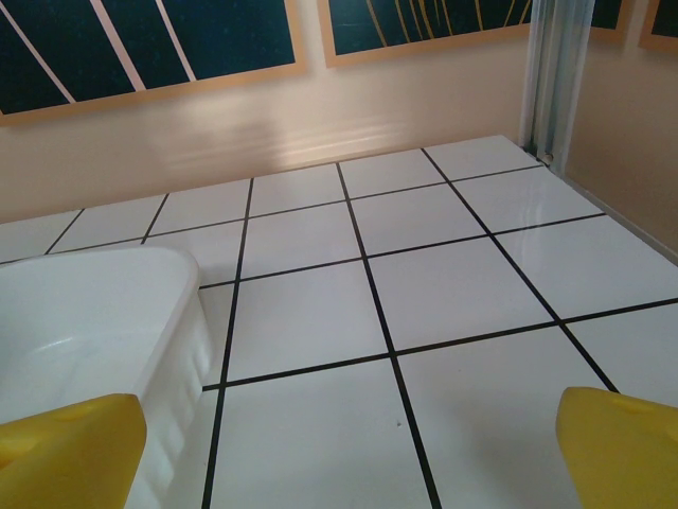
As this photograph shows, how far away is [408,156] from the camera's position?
0.473 meters

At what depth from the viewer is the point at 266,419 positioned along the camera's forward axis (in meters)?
0.218

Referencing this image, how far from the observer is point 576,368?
8.52 inches

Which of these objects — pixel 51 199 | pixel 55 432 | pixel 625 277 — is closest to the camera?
pixel 55 432

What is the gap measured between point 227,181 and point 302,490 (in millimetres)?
386

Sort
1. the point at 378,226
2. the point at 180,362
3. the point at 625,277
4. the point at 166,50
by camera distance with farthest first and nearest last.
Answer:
the point at 166,50
the point at 378,226
the point at 625,277
the point at 180,362

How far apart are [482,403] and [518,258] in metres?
0.129

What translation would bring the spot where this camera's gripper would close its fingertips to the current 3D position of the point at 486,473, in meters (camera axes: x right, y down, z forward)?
(0.062, 0.059, 0.087)

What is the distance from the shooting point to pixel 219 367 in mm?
253

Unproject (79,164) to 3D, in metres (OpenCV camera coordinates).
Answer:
(-0.291, -0.106, 0.467)

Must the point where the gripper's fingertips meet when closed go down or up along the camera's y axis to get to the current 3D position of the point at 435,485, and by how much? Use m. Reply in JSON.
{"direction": "down", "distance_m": 0.063}

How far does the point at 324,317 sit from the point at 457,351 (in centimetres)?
8.7

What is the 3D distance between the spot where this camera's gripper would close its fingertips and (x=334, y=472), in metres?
0.116

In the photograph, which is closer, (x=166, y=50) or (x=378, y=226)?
(x=378, y=226)

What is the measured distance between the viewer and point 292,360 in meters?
0.249

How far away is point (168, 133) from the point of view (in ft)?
1.505

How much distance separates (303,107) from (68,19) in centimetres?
23.5

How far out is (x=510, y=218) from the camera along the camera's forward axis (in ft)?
1.117

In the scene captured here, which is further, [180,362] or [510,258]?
[510,258]

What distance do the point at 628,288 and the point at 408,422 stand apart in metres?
0.167

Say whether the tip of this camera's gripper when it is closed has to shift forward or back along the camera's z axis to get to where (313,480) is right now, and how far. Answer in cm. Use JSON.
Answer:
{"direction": "forward", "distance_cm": 9.5}

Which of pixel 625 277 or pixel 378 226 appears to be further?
pixel 378 226

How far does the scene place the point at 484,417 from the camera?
20.2 cm

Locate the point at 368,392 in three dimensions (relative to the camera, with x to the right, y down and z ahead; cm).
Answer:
(1.6, 7.1, 22.3)

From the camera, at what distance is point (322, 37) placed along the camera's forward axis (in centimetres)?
42.5

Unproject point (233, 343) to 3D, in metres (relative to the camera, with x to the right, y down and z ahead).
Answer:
(-0.067, 0.054, 0.268)

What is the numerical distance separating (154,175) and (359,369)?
37.0 centimetres
